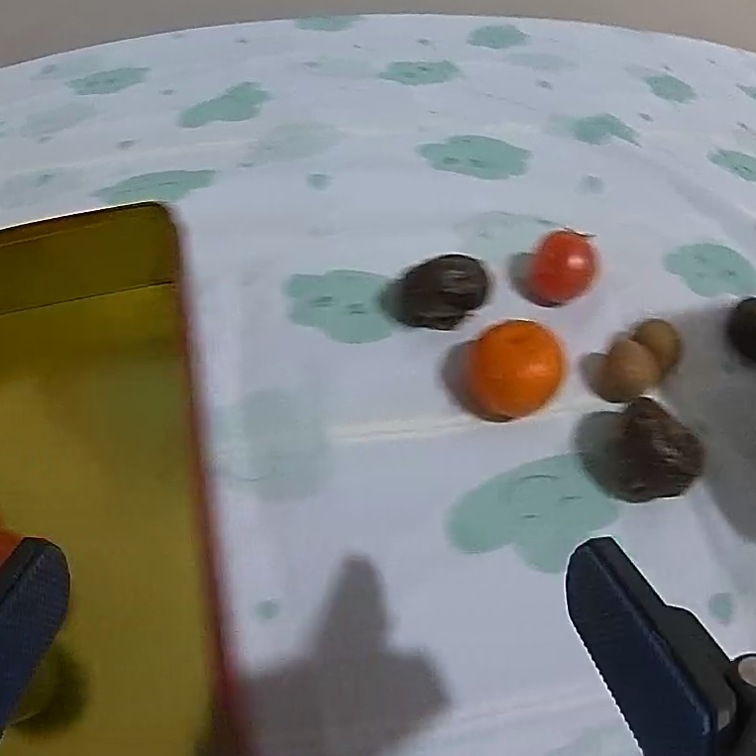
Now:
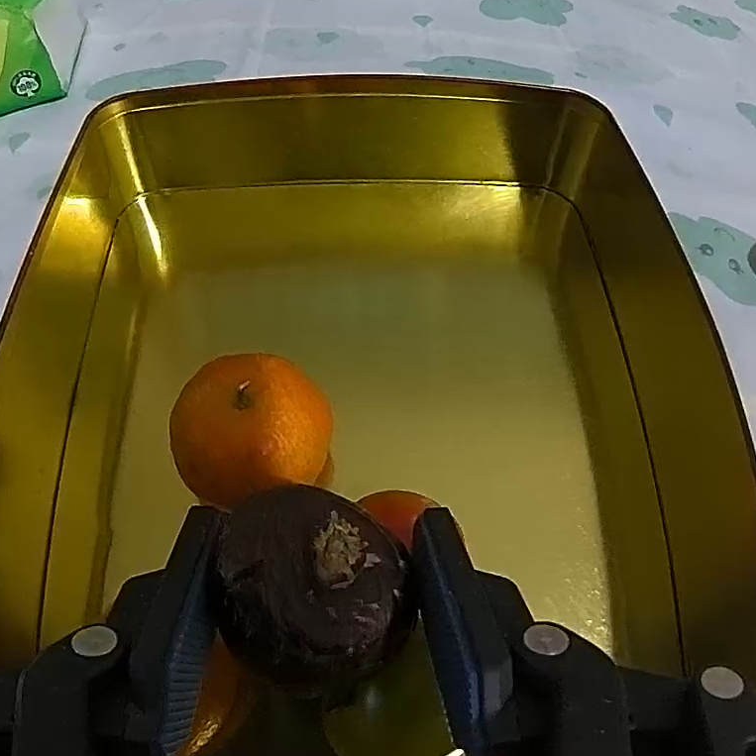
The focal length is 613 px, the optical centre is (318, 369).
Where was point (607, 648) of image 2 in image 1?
[176, 650]
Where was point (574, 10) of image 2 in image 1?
[270, 98]
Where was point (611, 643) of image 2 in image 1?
[180, 646]
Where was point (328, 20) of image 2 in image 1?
[49, 162]
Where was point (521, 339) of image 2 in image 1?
[126, 412]
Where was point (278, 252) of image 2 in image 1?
out of view
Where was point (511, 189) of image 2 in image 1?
[143, 289]
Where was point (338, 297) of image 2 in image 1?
[1, 401]
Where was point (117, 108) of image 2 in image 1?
out of view
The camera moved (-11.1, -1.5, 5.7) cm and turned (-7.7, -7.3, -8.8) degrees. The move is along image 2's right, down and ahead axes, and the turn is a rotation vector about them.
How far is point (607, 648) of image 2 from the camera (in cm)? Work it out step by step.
Match in image 1: (176, 650)
Lens distortion: too large to triangulate
Depth: about 13.8 cm
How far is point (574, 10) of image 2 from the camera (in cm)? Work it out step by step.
Match in image 1: (270, 98)
Lens distortion: too large to triangulate
Depth: about 31.1 cm
